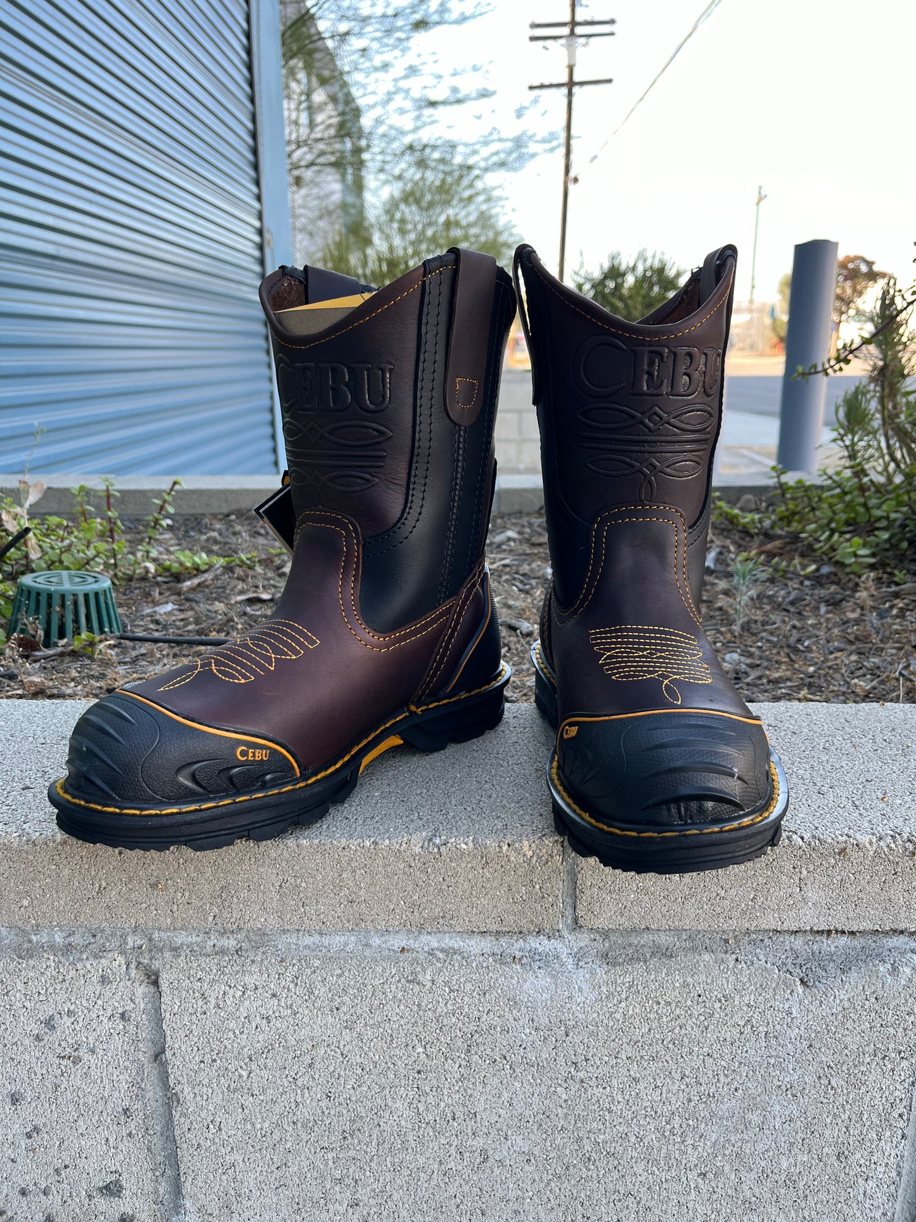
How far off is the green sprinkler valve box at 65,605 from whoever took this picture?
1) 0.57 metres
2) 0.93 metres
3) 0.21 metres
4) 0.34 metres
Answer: 2
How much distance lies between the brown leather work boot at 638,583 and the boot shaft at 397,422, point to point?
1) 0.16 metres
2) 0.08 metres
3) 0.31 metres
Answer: 1
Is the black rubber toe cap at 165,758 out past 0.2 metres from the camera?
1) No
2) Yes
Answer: 2
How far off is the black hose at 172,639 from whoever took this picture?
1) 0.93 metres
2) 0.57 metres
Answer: 1
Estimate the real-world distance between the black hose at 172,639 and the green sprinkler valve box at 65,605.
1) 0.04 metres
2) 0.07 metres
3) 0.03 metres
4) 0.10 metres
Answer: 4
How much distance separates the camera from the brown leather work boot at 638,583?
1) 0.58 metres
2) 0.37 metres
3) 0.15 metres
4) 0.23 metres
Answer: 1
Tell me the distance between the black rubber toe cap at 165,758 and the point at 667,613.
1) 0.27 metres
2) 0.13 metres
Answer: 1
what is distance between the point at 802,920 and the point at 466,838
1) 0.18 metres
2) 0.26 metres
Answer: 1
